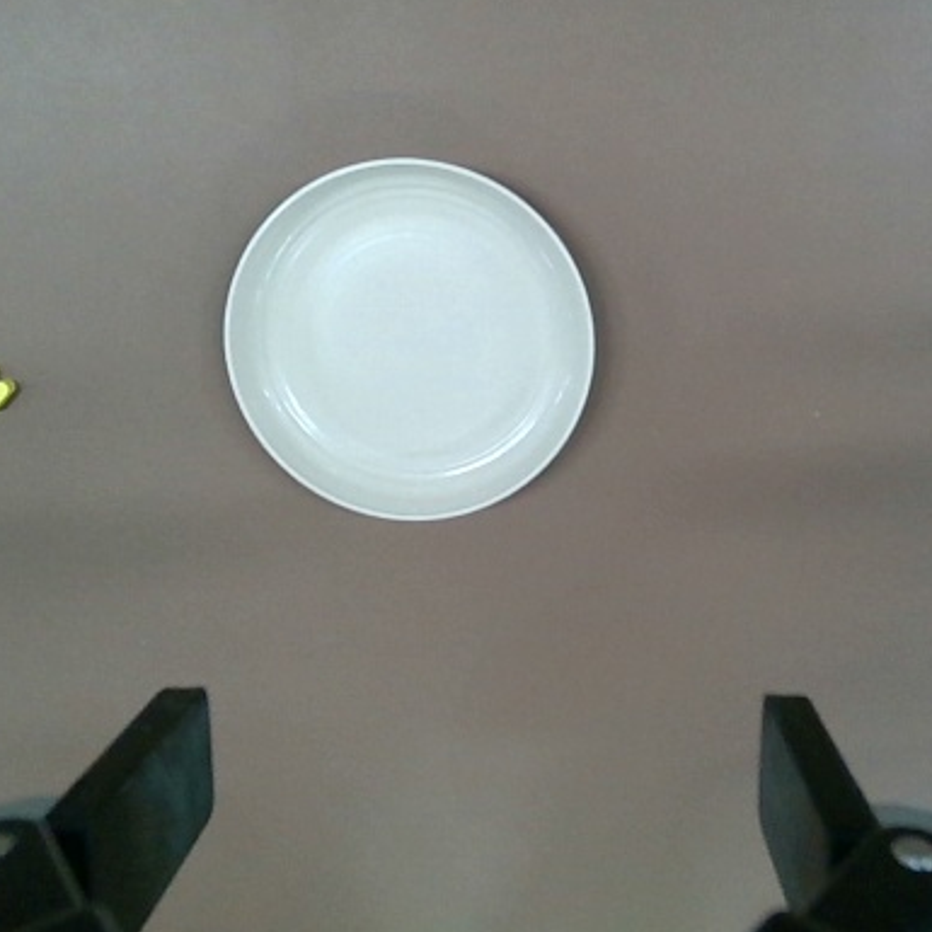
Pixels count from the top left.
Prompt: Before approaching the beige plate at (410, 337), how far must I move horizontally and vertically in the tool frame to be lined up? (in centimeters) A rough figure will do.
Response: Left: 7 cm and up: 4 cm.

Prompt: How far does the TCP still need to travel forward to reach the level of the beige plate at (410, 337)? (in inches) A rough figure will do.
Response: About 14 in.

